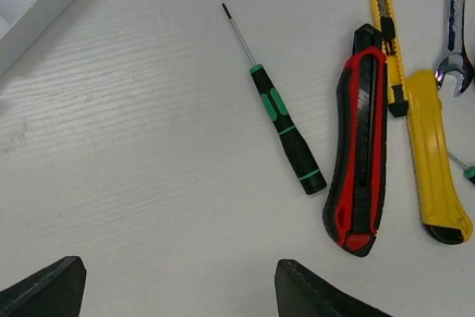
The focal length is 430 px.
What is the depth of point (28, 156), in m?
0.301
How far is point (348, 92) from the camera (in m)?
0.289
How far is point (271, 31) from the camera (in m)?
0.297
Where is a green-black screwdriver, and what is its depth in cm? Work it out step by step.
Position in the image: (299, 153)
Endpoints: (223, 3), (317, 191)
Apparent size = √((317 − 223)² + (191 − 3)²) = 210 px
Physical size ≈ 14.6 cm
Depth = focal length × physical size ÷ apparent size = 430 × 14.6 ÷ 210 = 29.9 cm
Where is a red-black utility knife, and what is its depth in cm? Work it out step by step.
Position in the image: (356, 196)
Endpoints: (349, 252), (373, 27)
Apparent size = √((373 − 349)² + (252 − 27)²) = 226 px
Physical size ≈ 15.5 cm
Depth = focal length × physical size ÷ apparent size = 430 × 15.5 ÷ 226 = 29.5 cm
